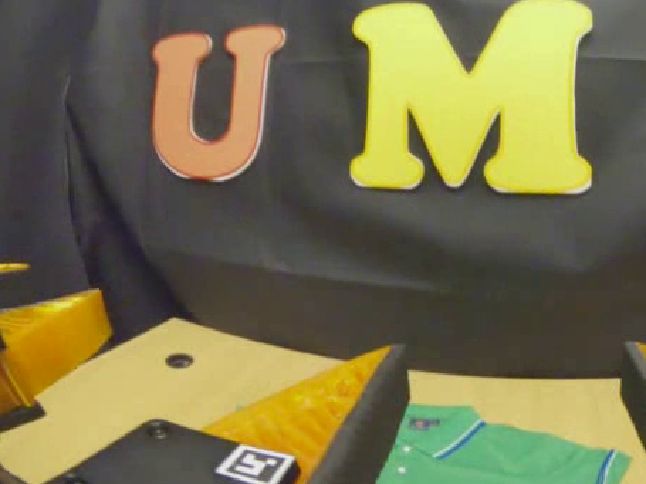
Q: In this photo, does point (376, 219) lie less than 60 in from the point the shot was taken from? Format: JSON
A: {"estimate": true}
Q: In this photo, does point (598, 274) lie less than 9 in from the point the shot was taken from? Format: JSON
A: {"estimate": false}
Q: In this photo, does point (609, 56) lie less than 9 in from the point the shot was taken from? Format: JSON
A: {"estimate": false}
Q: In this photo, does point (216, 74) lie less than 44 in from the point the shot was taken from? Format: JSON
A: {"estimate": true}
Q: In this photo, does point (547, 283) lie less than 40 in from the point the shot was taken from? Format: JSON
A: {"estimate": true}
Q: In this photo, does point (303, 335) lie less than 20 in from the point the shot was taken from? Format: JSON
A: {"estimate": false}
